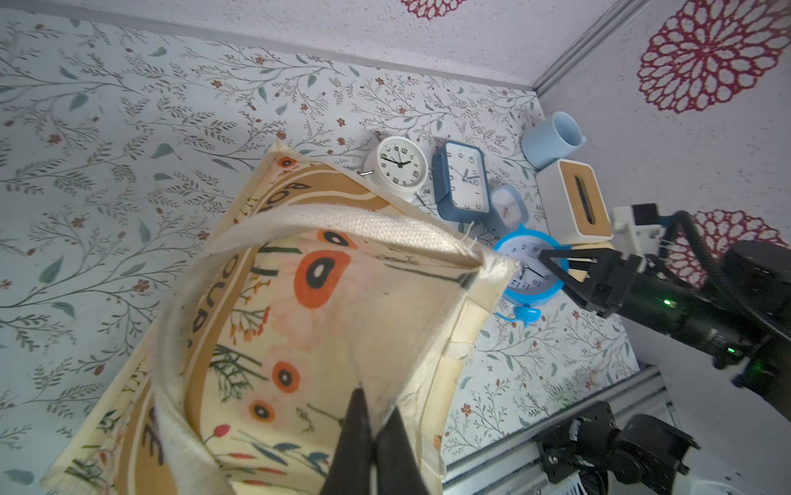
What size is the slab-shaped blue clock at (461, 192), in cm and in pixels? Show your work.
Physical size ≈ 15.0 cm
Opposite edges: (456, 142), (465, 222)
Size in the image = √((465 − 456)² + (222 − 142)²) = 81 px
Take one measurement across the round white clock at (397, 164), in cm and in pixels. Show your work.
Physical size ≈ 9.9 cm
Opposite edges: (375, 148), (423, 184)
Size in the image = √((423 − 375)² + (184 − 148)²) = 60 px
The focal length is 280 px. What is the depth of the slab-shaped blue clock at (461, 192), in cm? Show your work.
Depth = focal length × physical size ÷ size in the image = 280 × 15.0 ÷ 81 = 51.9 cm
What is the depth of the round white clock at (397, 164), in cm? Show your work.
Depth = focal length × physical size ÷ size in the image = 280 × 9.9 ÷ 60 = 46.2 cm
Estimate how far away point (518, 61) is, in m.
0.723
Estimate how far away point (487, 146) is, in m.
0.621
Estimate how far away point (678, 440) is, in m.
0.395
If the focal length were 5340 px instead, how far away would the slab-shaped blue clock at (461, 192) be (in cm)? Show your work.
Depth = focal length × physical size ÷ size in the image = 5340 × 15.0 ÷ 81 = 988.9 cm
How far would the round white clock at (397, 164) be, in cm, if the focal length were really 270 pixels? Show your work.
Depth = focal length × physical size ÷ size in the image = 270 × 9.9 ÷ 60 = 44.5 cm
